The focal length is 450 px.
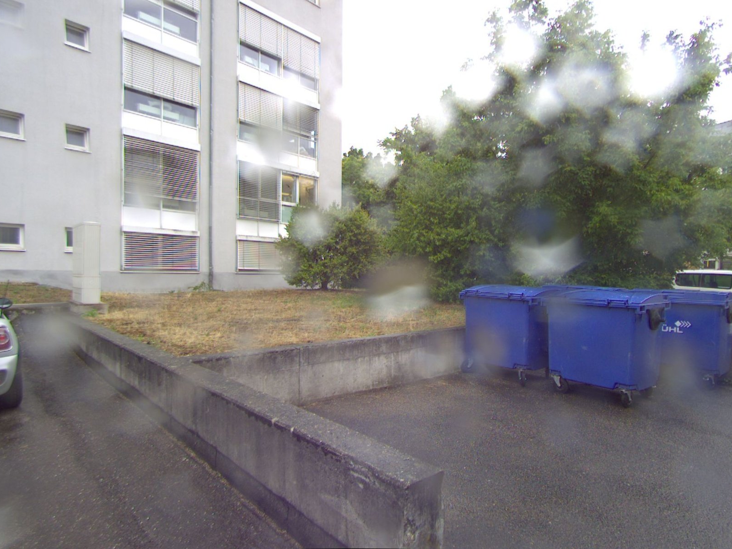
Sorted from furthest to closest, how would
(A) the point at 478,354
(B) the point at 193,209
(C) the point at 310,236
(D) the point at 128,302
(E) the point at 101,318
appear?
1. (B) the point at 193,209
2. (C) the point at 310,236
3. (D) the point at 128,302
4. (E) the point at 101,318
5. (A) the point at 478,354

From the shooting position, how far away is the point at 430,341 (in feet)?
21.7

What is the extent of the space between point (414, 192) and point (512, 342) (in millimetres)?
6979

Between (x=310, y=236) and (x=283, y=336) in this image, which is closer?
(x=283, y=336)

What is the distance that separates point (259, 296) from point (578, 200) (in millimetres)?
8853

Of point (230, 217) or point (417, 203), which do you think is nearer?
point (417, 203)

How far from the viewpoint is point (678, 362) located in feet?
21.6

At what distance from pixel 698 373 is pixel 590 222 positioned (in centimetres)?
421

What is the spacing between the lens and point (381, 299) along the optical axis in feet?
38.7

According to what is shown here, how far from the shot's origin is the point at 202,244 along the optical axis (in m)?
17.1

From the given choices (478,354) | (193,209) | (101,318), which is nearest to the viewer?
(478,354)

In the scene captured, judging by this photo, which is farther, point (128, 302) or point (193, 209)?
point (193, 209)

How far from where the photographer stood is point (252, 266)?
18.8 meters

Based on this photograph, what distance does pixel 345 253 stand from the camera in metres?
16.0

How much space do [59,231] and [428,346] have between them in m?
12.7

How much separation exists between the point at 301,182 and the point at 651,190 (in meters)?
17.6

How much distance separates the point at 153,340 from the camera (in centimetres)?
522

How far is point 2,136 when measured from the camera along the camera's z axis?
41.3 feet

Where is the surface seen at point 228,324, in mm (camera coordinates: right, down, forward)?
(-2057, 720, 6672)

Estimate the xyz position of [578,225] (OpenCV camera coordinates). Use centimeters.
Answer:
(521, -117, 1118)

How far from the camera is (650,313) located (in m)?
5.52

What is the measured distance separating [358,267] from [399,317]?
855cm

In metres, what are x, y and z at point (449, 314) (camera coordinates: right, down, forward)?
(1.64, 0.75, 8.83)
